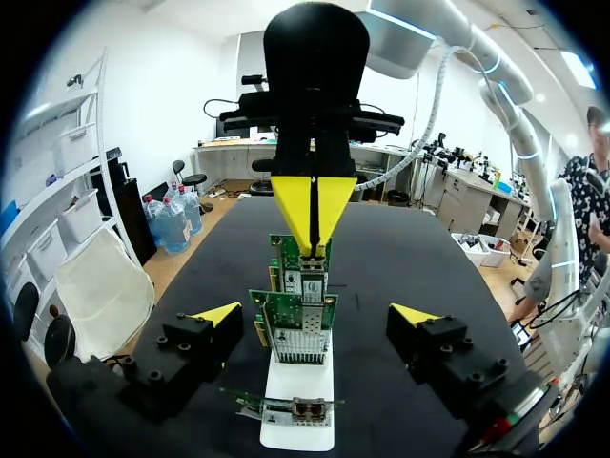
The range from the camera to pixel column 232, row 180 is 312.5 centimetres.
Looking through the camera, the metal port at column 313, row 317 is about 14.0 centimetres away.
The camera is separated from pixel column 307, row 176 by 11.3 centimetres.
